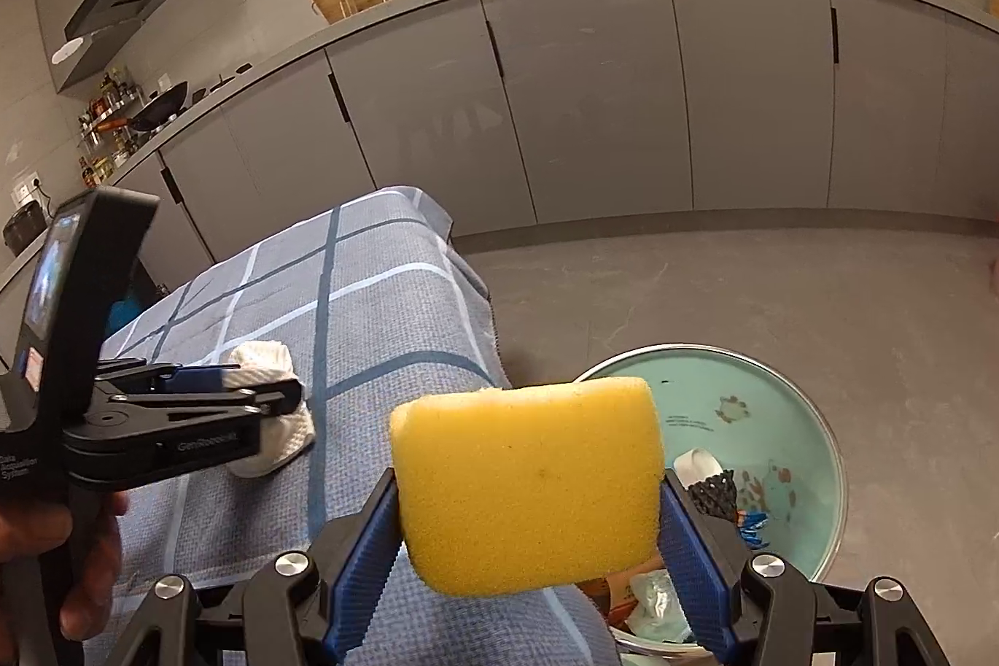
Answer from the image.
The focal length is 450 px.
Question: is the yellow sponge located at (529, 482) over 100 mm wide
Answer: no

